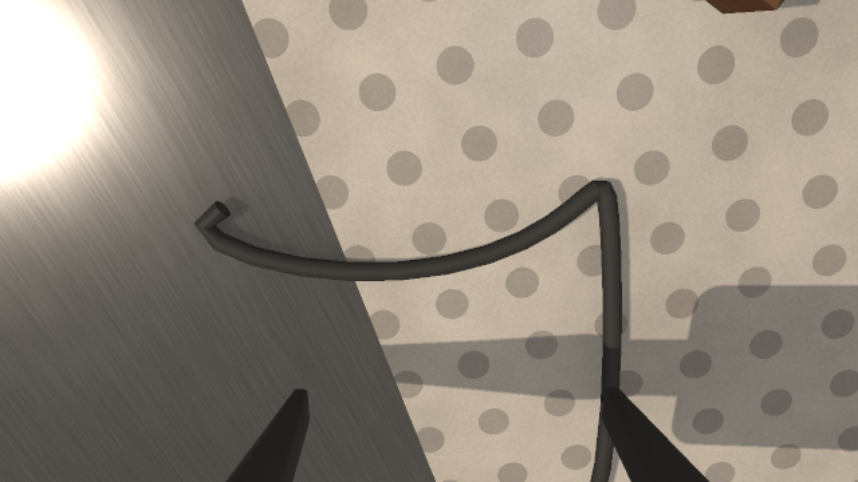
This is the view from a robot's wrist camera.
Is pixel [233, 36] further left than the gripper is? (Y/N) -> Y
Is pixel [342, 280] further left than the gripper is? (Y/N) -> Y
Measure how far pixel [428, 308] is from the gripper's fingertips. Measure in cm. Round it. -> ~3 centimeters
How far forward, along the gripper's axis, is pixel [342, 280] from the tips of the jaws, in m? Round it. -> ~0.02 meters
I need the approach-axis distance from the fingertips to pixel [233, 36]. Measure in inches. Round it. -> ~1 inch
